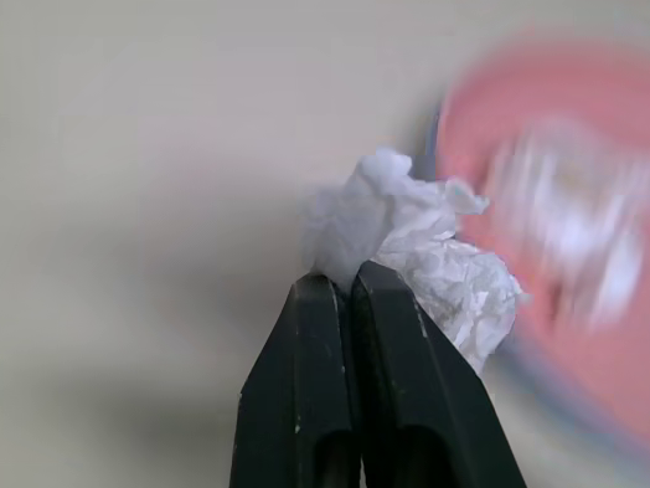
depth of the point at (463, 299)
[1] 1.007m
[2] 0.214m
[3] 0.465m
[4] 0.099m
[4] 0.099m
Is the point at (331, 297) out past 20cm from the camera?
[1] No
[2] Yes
[1] No
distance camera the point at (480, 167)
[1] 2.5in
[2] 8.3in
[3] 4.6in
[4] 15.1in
[2] 8.3in
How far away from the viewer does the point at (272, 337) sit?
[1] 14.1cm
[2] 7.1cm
[2] 7.1cm
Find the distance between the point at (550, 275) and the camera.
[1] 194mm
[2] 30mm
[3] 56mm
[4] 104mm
[1] 194mm
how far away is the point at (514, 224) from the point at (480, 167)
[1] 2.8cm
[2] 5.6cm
[1] 2.8cm
